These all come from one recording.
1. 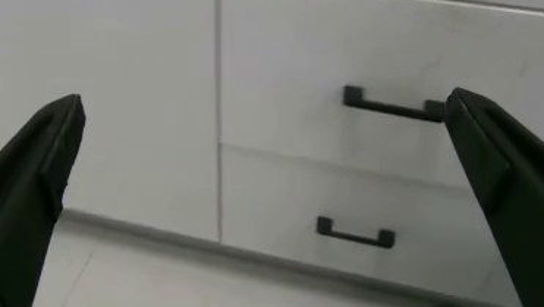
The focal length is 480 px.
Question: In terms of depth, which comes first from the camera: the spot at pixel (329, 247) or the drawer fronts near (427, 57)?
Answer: the drawer fronts near (427, 57)

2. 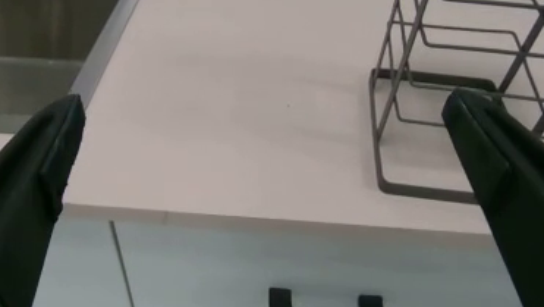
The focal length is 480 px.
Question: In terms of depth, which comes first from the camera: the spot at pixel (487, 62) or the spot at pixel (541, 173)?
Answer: the spot at pixel (541, 173)

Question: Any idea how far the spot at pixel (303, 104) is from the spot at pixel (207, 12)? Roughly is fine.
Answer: roughly 0.18 metres

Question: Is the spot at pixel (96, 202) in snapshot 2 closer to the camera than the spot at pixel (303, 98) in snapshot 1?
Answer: yes

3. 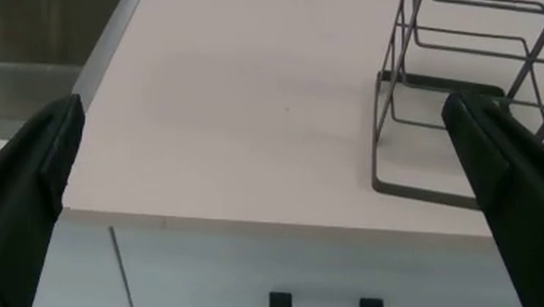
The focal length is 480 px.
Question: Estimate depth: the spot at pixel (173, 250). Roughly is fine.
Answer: roughly 0.36 metres

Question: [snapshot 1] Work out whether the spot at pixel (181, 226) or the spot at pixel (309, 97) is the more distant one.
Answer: the spot at pixel (181, 226)

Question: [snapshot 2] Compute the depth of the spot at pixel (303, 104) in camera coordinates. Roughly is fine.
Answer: roughly 0.41 metres

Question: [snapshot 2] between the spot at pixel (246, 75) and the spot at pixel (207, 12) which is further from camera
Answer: the spot at pixel (207, 12)

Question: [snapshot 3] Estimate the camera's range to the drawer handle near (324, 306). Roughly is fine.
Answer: roughly 0.42 metres

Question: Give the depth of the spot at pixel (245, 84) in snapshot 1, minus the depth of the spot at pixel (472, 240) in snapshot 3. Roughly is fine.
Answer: 0.16 metres

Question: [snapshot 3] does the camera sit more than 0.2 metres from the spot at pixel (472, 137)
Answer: no

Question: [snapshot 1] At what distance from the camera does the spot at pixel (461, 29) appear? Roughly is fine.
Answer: roughly 0.42 metres

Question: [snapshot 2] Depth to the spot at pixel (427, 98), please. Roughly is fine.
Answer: roughly 0.43 metres

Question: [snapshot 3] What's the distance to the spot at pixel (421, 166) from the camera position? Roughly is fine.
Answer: roughly 0.37 metres

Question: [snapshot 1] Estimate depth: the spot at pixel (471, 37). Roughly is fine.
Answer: roughly 0.43 metres

